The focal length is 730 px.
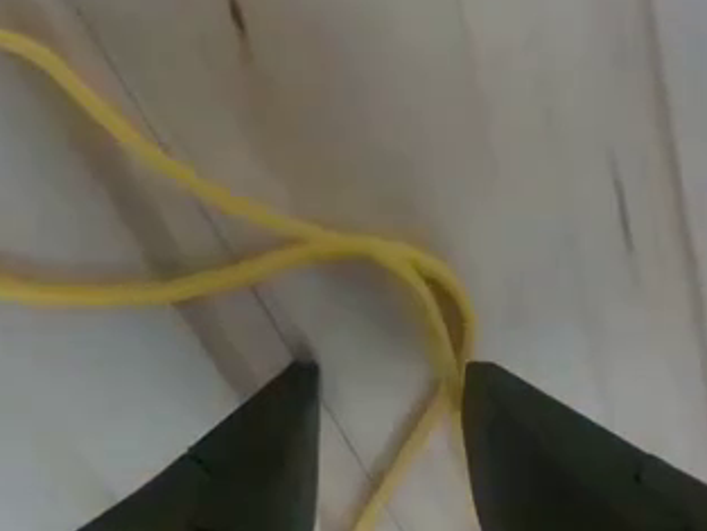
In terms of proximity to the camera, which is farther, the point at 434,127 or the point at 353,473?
the point at 353,473

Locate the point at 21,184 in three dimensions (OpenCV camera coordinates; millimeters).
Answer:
(-39, -10, 84)

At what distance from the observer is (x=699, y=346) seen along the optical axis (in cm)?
12.4

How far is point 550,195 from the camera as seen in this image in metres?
0.103

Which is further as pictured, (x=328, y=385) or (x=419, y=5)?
(x=328, y=385)

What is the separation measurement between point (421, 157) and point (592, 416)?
0.195 feet

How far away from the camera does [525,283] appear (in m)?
0.108

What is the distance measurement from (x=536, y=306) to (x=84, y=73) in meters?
0.071

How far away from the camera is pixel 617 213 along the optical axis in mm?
107

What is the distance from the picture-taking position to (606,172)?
10.3 cm

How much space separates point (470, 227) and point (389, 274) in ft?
0.042

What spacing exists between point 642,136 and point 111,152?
0.070 metres

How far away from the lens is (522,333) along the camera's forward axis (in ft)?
0.371

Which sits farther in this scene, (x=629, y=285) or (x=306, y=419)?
(x=629, y=285)

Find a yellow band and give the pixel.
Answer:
(86, 190)

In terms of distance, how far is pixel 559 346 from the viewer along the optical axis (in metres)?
0.116

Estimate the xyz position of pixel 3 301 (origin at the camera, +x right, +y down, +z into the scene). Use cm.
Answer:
(-4.4, 0.5, 9.1)

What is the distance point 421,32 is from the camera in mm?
87
